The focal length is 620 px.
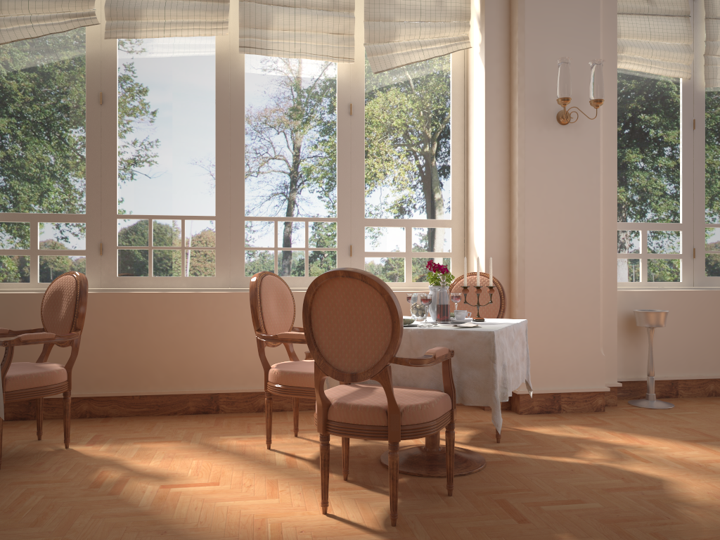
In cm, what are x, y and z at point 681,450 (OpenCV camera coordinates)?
(167, 90, 323)

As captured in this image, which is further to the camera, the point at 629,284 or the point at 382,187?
the point at 629,284

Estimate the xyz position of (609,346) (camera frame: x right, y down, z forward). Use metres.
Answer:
(1.73, 0.48, 4.33)

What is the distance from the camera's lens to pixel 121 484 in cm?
269

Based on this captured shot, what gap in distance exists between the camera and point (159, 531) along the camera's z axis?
2.20 meters

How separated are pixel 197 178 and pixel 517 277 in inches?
88.4

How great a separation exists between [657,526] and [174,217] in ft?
10.8

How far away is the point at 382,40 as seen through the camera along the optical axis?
423 centimetres

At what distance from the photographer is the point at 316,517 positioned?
2.32 metres

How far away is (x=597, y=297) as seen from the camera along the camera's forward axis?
415 centimetres

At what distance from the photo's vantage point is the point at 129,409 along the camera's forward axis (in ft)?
13.1

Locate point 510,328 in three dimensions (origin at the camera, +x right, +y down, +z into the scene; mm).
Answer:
(681, 229, 2828)

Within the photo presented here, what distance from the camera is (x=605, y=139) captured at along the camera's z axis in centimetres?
433

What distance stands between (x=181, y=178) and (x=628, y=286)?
337 cm

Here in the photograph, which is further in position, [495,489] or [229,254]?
[229,254]

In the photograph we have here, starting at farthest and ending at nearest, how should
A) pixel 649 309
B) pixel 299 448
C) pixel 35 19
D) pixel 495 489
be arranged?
pixel 649 309, pixel 35 19, pixel 299 448, pixel 495 489

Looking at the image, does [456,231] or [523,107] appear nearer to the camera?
[523,107]

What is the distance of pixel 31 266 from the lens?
13.3ft

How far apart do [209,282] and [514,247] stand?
6.76 ft

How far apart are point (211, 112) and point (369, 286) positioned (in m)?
2.59

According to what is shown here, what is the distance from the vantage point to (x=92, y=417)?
3.97 m

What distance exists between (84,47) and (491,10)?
8.92 ft

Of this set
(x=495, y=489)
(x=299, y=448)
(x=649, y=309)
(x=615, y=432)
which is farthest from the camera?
(x=649, y=309)
